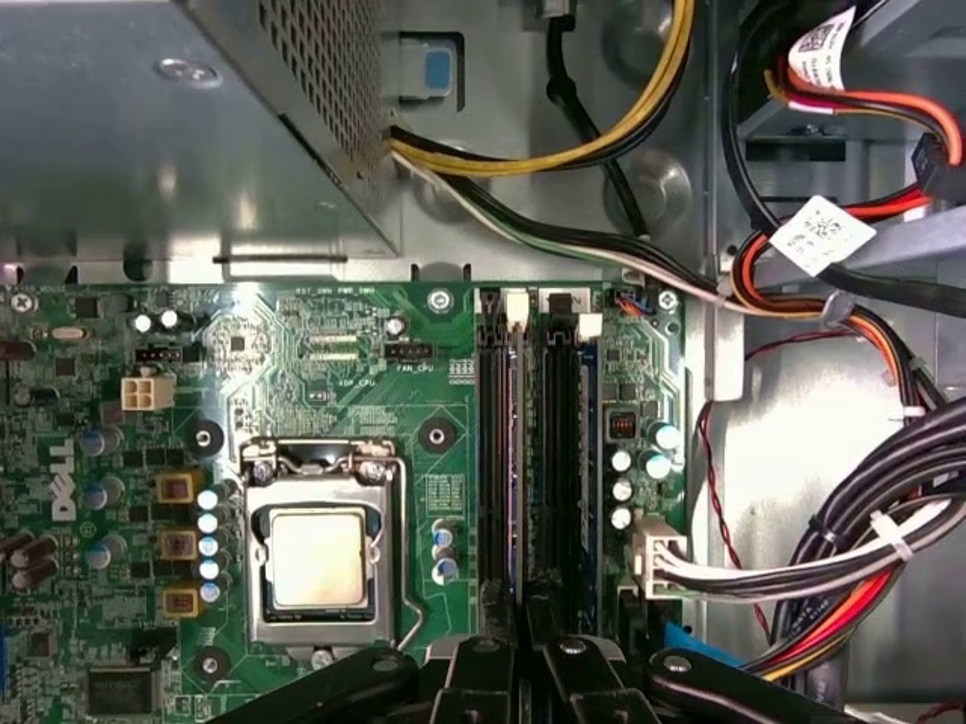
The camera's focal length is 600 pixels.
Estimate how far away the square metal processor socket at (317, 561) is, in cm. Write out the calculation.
Actual size ~ 3.2 cm
Opposite edges: (316, 509), (319, 608)
Apparent size = sqrt((319 - 316)**2 + (608 - 509)**2) = 99 px
Distance from the camera = focal length * actual size / apparent size = 600 * 3.2 / 99 = 19.4 cm
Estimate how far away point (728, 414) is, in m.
0.208
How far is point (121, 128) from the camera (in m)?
0.079
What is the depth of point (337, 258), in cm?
19.5
